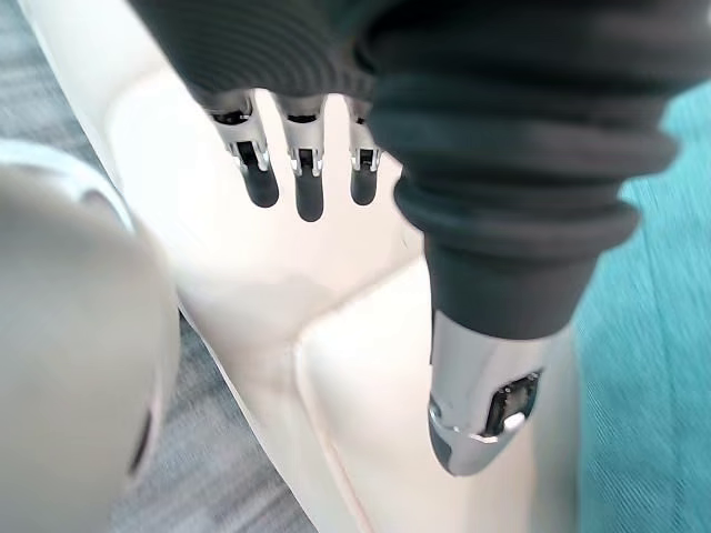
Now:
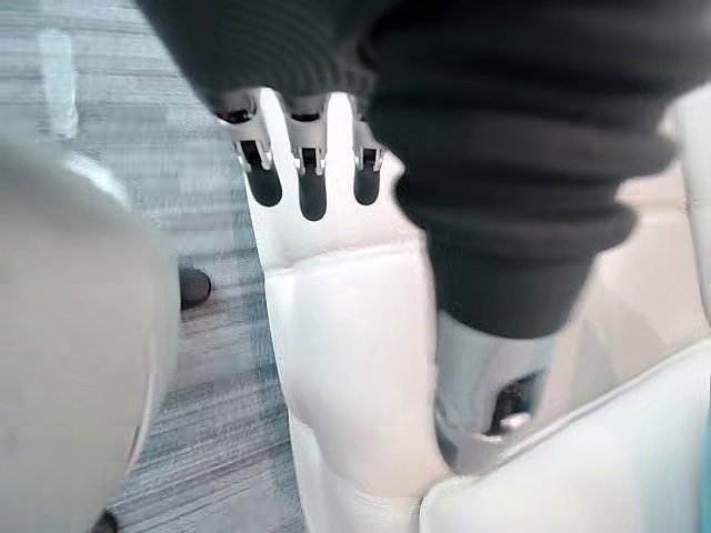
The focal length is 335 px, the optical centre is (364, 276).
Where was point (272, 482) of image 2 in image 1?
[225, 411]
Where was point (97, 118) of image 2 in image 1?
out of view
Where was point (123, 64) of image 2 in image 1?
out of view
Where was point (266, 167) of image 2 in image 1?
on the gripper
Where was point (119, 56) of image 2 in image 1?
out of view
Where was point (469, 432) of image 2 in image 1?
on the gripper
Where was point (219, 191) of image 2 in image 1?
[60, 119]
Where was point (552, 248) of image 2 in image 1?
on the gripper
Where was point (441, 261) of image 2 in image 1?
on the gripper
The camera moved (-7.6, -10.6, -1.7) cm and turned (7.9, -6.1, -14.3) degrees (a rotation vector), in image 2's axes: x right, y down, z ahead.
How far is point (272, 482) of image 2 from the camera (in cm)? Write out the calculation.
Match in image 1: (225, 411)
Lens distortion: small
Corrected for the turn = (225, 411) rotated by (-7.9, 6.1, 14.3) degrees = (223, 424)
Parallax in y = 424 - 482 = -58 px
Pixels from centre = 424 - 276 = 148 px
Depth = (focal length * move down - pixels from centre * move ahead) / parallax = (335 * (-10.6) - 148 * (-1.7)) / (-58) = (-3551 - (-251.6)) / (-58) = -3299.4 / (-58) = 56.9 cm
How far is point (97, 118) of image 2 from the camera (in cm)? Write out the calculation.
Match in image 1: out of view, so can't triangulate
Depth: about 52.5 cm
